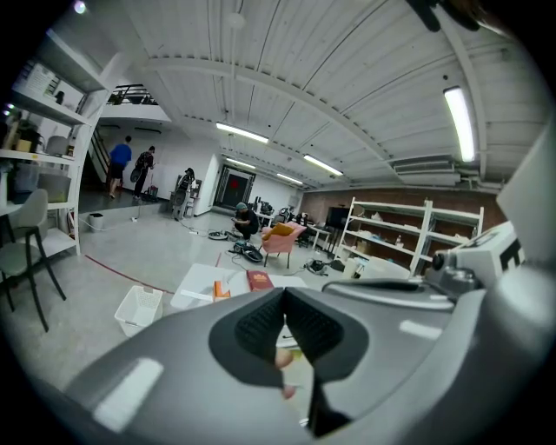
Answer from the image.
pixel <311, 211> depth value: 21.2 feet
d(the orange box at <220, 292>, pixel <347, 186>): 17.0 feet
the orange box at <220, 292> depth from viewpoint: 2.2 feet
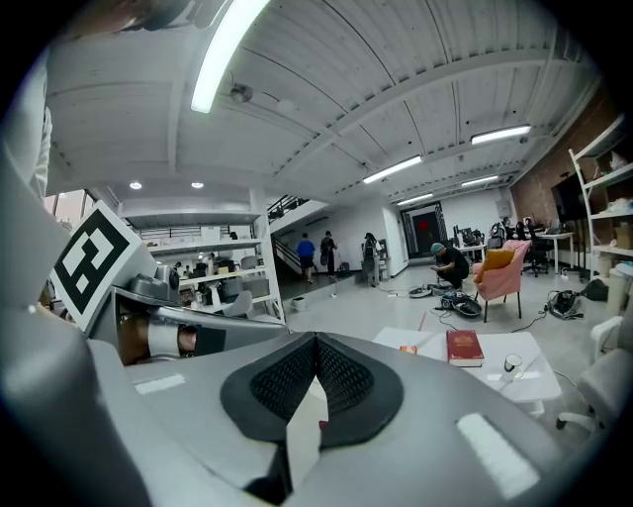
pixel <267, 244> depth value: 8.3 feet
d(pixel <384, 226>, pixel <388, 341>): 14.5 feet
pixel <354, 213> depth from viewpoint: 17.0 feet
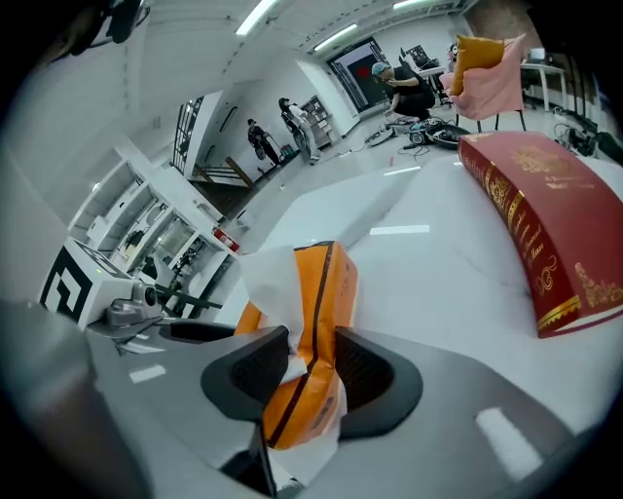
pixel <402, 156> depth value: 3.6 feet
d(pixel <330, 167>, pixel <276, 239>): 7.1 feet
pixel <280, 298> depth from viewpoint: 0.3 feet
